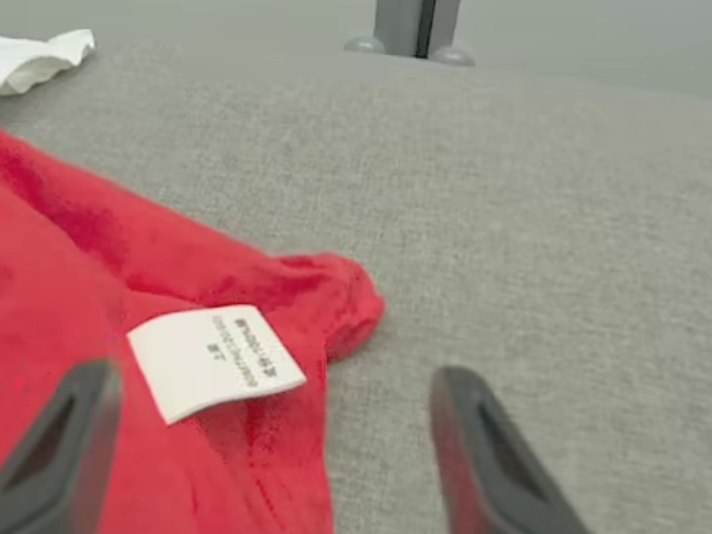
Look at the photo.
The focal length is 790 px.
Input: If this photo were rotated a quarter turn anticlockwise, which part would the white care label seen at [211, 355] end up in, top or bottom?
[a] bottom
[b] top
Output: [a] bottom
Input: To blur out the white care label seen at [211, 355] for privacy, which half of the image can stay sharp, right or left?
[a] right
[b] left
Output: [a] right
